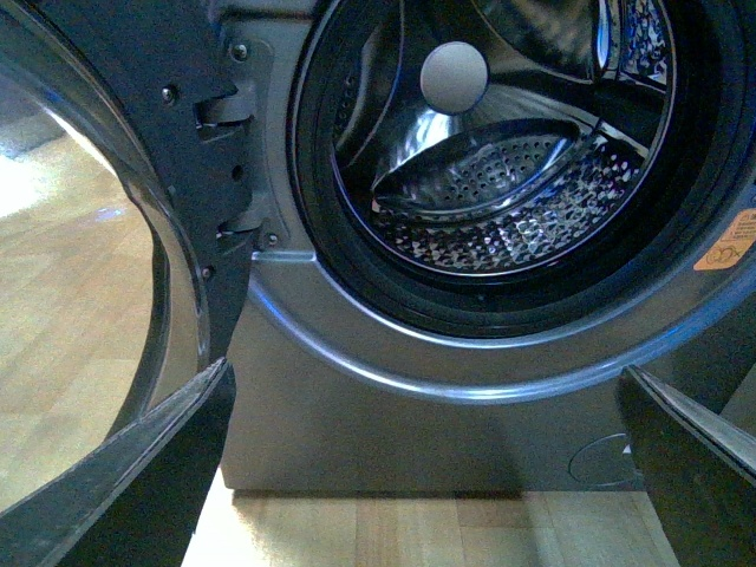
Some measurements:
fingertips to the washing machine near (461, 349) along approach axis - 13 inches
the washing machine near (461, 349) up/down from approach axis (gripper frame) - down by 9 inches
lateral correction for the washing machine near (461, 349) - right
